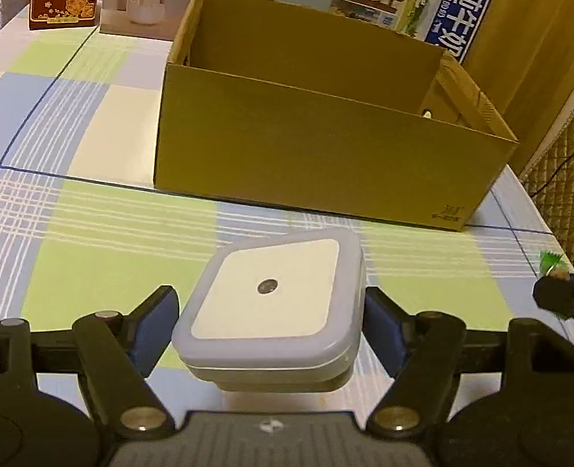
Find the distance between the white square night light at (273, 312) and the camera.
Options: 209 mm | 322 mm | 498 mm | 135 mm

135 mm

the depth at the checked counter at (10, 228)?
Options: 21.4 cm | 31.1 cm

31.1 cm

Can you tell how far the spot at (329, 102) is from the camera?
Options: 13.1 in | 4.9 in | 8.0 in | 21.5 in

13.1 in

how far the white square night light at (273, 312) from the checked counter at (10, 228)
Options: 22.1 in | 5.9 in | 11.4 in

11.4 in

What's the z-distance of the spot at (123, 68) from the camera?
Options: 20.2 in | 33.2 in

20.2 in

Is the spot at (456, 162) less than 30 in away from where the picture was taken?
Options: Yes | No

Yes

